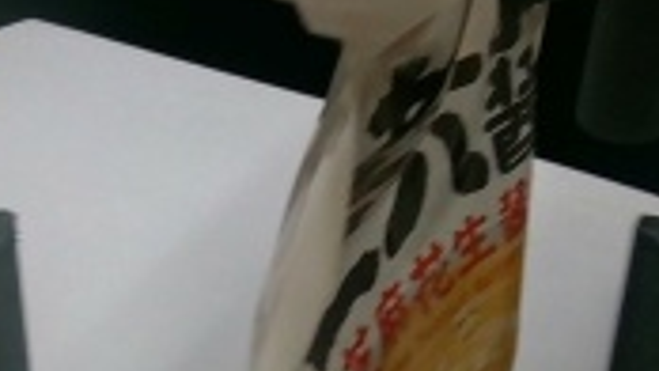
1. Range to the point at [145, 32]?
1155 mm
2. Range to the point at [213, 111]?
560 mm
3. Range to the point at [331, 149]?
89 mm
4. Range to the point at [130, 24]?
1172 mm
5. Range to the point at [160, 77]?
601 mm
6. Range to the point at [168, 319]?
349 mm
